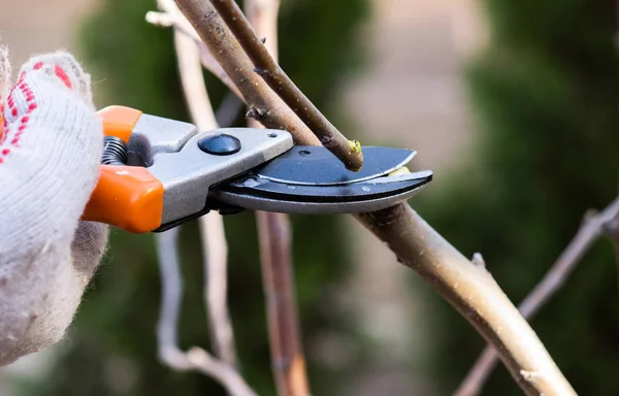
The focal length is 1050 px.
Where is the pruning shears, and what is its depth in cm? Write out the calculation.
Location: (231, 174)
Endpoints: (101, 168), (429, 180)
Size in the image = √((429 - 101)² + (180 - 168)²) = 328 px
Actual size ≈ 12.2 cm
Distance from the camera = focal length · actual size / size in the image = 1050 · 12.2 / 328 = 39.1 cm
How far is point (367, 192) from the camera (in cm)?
38.1
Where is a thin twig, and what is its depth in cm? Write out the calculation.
Location: (212, 220)
Endpoints: (184, 34), (227, 362)
Size in the image = √((227 - 184)² + (362 - 34)²) = 331 px
Actual size ≈ 18.6 cm
Distance from the camera = focal length · actual size / size in the image = 1050 · 18.6 / 331 = 59.0 cm
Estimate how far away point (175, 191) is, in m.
0.38
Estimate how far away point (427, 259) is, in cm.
41.3
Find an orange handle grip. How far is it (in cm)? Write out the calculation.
Location: (125, 184)
Endpoints: (116, 106), (130, 231)
Size in the image = √((130 - 116)² + (231 - 106)²) = 126 px
Actual size ≈ 4.4 cm
Distance from the camera = focal length · actual size / size in the image = 1050 · 4.4 / 126 = 36.7 cm
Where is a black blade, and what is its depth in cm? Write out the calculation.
Location: (319, 194)
Endpoints: (212, 198), (430, 179)
Size in the image = √((430 - 212)² + (198 - 179)²) = 219 px
Actual size ≈ 8.0 cm
Distance from the camera = focal length · actual size / size in the image = 1050 · 8.0 / 219 = 38.4 cm
